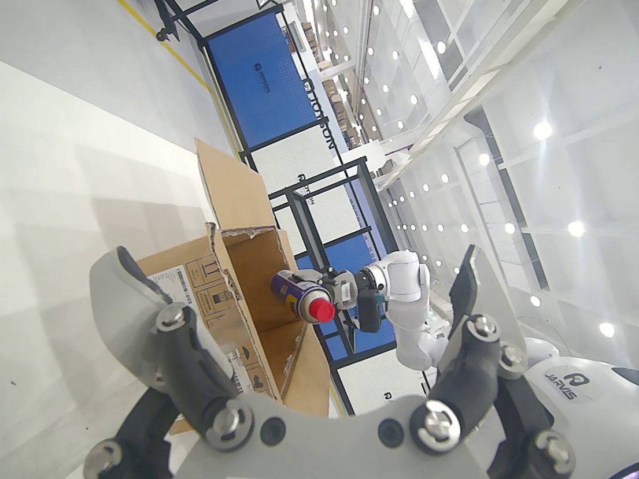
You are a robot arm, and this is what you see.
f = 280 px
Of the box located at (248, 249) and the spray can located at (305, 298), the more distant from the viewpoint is the box.
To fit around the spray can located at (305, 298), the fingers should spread 6.1 centimetres.
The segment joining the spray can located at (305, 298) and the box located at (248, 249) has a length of 20.6 centimetres.
